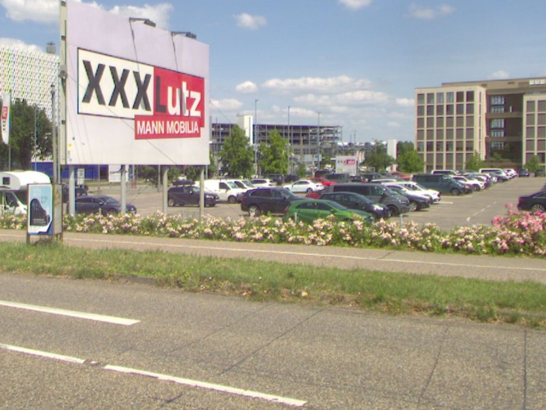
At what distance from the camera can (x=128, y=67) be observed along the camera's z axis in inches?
734

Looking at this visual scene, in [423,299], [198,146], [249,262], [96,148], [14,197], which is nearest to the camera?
[423,299]

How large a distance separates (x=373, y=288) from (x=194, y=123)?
1518cm

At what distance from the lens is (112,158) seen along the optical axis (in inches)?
712

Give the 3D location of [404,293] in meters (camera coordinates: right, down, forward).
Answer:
(1.49, 1.00, 8.06)

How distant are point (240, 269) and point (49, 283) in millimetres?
2762

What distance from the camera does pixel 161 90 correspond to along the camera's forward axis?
66.6 feet

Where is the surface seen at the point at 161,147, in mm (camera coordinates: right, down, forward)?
(-3603, -1796, 20491)

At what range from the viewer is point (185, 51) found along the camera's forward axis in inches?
855

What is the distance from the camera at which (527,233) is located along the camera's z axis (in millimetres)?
12746

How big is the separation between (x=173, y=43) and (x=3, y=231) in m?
8.83

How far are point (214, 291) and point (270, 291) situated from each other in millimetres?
765

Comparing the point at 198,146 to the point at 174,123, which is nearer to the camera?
the point at 174,123

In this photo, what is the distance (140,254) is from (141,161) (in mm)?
9417

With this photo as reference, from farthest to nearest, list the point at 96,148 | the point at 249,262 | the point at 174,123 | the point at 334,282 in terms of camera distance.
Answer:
the point at 174,123 > the point at 96,148 > the point at 249,262 > the point at 334,282

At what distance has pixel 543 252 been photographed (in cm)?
1216

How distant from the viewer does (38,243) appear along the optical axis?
11.1m

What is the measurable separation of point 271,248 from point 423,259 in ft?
9.07

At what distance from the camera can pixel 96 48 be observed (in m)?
17.1

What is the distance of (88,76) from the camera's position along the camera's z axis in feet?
55.4

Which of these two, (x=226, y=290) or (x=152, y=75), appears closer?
(x=226, y=290)

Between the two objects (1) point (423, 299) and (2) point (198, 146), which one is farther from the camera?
(2) point (198, 146)

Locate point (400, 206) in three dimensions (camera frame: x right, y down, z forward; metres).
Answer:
(7.17, 0.04, 39.94)
